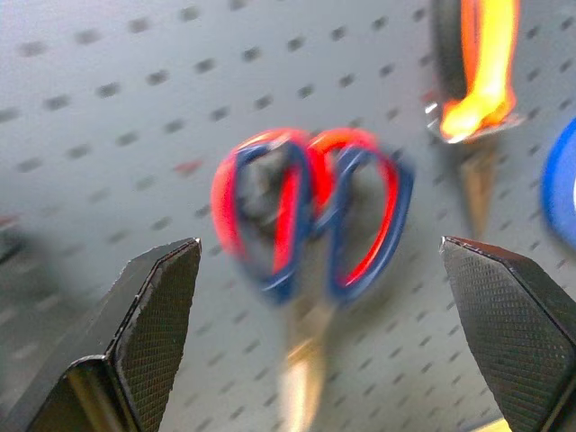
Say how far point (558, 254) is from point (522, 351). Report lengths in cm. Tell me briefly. approx 26.2 cm
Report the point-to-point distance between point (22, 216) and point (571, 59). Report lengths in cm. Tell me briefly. Somewhere around 33.7 cm.
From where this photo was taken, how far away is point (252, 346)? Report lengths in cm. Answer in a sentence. Its depth is about 23.2 cm.
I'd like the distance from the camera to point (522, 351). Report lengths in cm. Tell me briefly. Approximately 7.0 cm.
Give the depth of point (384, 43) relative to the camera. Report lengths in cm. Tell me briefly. Roughly 19.7 cm from the viewpoint.
